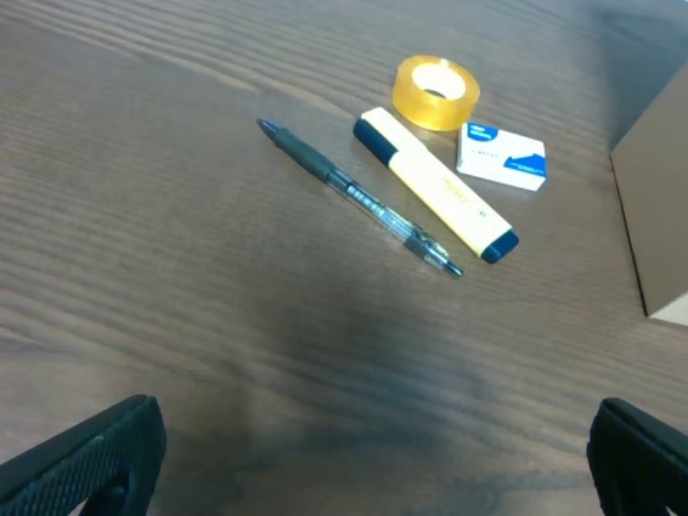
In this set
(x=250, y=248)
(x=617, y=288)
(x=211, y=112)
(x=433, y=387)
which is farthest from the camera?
(x=211, y=112)

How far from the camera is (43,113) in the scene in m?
0.256

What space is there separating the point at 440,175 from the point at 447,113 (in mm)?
57

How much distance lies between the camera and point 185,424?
184mm

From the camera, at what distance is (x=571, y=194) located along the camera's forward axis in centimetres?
28.8

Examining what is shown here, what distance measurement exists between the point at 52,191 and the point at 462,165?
21.7 cm

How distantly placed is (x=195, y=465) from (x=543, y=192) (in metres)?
0.242

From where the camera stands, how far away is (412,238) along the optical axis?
0.791 ft

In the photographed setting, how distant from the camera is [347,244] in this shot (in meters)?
0.240

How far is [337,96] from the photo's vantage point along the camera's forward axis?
0.301m

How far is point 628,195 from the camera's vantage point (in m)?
0.284

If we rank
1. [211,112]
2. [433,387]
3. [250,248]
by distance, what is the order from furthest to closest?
[211,112], [250,248], [433,387]

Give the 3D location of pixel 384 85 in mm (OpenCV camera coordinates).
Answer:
(28, -118, 316)

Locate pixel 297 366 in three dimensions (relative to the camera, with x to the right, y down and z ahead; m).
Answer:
(-0.020, 0.047, 0.202)

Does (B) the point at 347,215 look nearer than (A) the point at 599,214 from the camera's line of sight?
Yes

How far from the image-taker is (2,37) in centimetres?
28.2

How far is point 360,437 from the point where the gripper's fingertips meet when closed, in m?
0.103

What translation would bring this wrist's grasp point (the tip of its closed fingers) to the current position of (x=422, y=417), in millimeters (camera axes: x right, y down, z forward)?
(28, 35, 103)

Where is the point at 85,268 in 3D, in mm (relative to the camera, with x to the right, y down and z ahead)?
(-114, 5, 212)

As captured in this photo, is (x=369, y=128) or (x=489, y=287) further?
(x=369, y=128)

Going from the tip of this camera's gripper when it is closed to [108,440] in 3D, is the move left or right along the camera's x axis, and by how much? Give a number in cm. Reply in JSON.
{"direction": "left", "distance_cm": 4.6}

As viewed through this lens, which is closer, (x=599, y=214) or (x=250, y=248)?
(x=250, y=248)

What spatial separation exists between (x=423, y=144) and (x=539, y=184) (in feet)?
0.248

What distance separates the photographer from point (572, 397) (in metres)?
0.212

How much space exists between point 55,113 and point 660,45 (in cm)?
50.0

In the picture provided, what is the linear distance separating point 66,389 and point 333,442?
0.105 metres

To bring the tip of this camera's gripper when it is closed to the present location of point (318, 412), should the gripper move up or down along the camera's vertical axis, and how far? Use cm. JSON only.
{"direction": "down", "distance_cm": 3.0}
